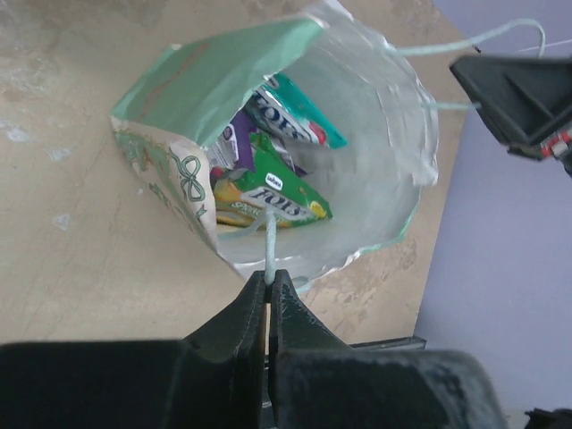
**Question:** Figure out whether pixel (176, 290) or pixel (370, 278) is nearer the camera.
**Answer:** Pixel (176, 290)

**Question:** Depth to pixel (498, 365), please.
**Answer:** 0.748 m

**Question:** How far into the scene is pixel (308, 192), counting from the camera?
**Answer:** 0.333 m

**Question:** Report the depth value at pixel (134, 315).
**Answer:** 0.428 m

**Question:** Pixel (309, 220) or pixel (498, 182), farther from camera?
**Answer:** Pixel (498, 182)

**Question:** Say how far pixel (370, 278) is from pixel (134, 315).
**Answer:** 0.454 m

